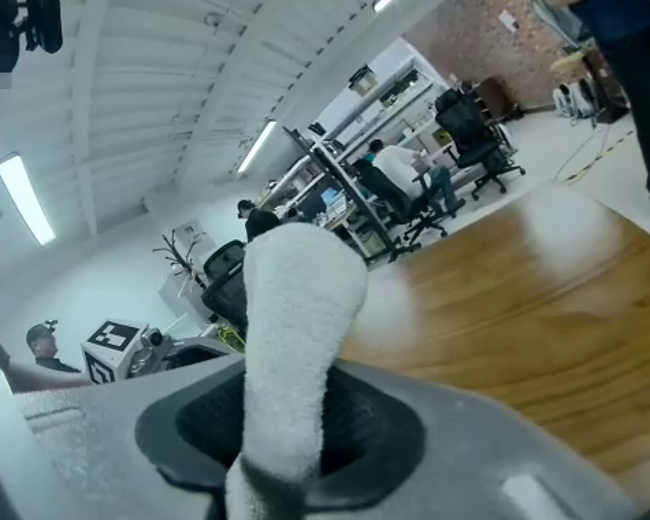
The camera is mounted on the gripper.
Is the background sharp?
No, the background looks somewhat soft and blurry.
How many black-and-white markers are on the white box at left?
Two
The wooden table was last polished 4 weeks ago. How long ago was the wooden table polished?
4 weeks ago
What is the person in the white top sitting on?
They are sitting on a dark office chair.
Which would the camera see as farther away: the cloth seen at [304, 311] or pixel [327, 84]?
pixel [327, 84]
